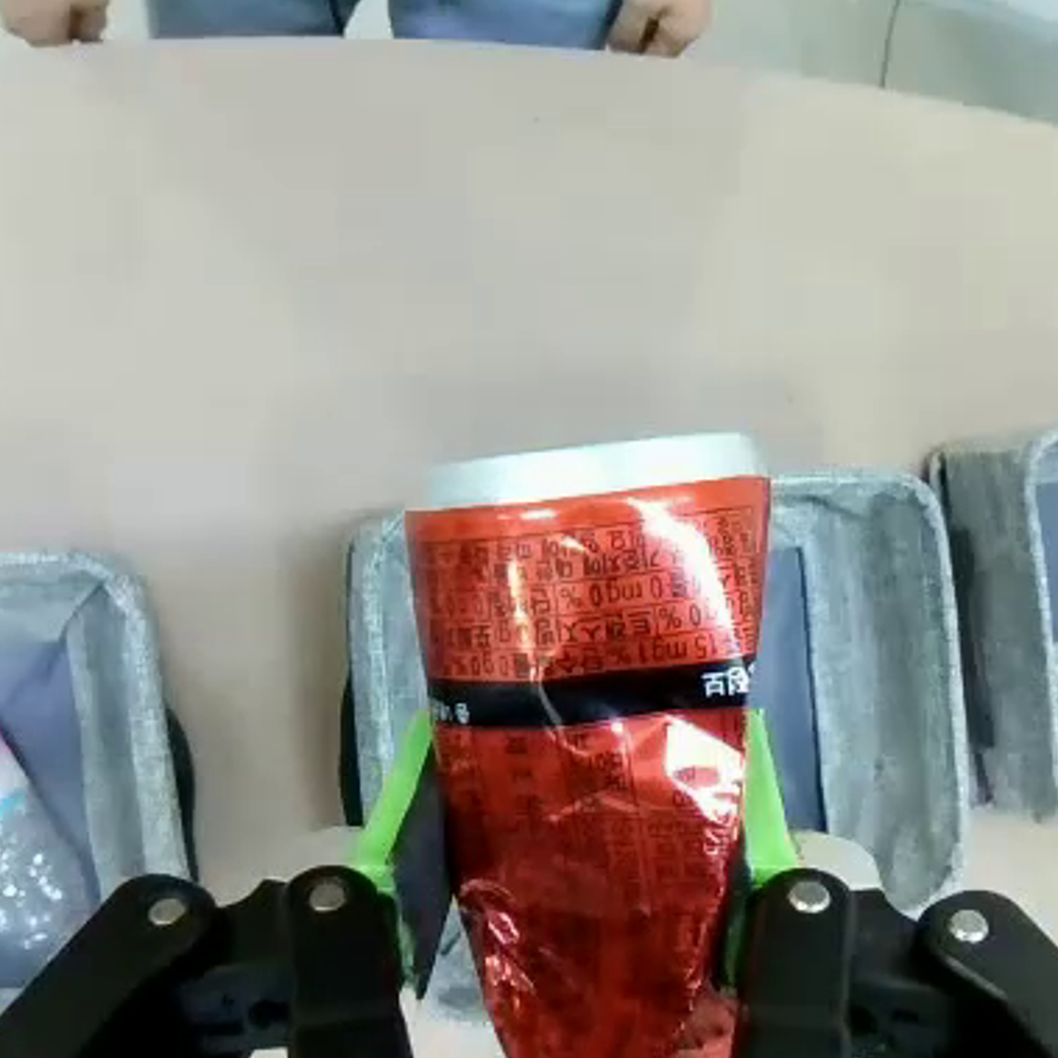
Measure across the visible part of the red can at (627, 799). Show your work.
Real size: about 3.8 cm
Endpoints: (448, 822), (744, 785)
Size in the image = sqrt((744 - 448)^2 + (822 - 785)^2) = 298 px
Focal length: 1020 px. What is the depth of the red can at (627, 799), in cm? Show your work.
Distance from the camera = focal length * real size / size in the image = 1020 * 3.8 / 298 = 13.0 cm
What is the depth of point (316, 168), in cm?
47.4
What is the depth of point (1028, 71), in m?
1.915
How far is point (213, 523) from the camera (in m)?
0.445
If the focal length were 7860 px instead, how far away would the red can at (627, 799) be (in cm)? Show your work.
Distance from the camera = focal length * real size / size in the image = 7860 * 3.8 / 298 = 100.2 cm
